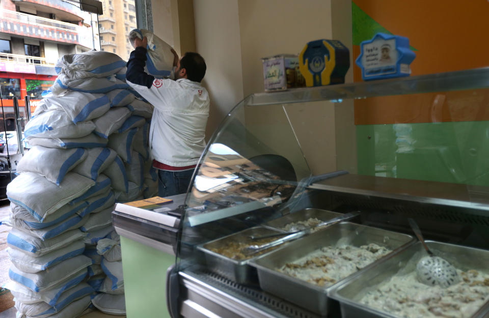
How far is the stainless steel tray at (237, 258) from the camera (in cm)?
111.2
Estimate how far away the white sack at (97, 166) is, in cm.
256.2
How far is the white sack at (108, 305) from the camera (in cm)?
259.8
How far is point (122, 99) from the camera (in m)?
2.756
